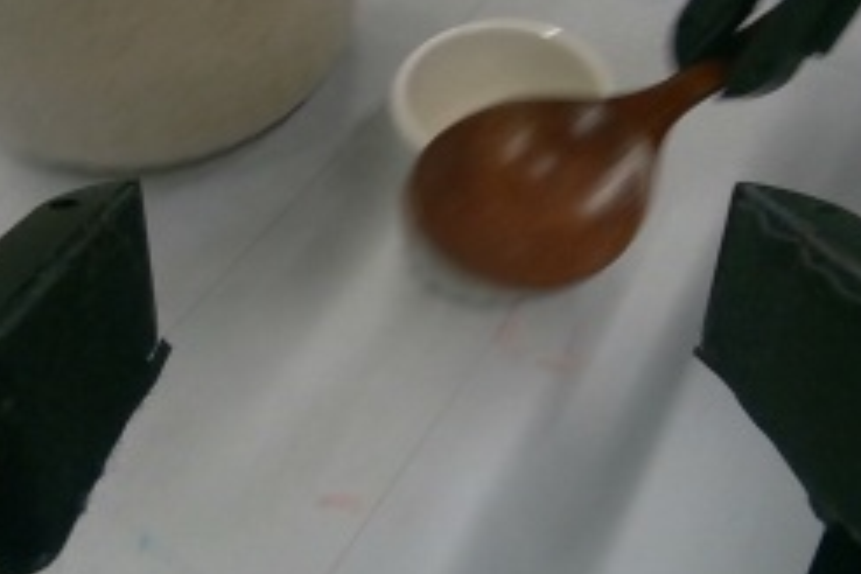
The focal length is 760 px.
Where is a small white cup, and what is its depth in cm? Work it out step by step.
Location: (502, 61)
Endpoints: (391, 103), (582, 45)
Size in the image = sqrt((582 - 391)**2 + (103 - 45)**2) = 200 px
Physical size ~ 6.0 cm
Depth = focal length * physical size / size in the image = 760 * 6.0 / 200 = 22.8 cm
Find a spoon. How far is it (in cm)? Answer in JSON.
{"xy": [533, 176], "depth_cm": 17.1}
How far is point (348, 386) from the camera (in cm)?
24.5
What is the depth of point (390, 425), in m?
0.237
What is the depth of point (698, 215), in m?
0.275
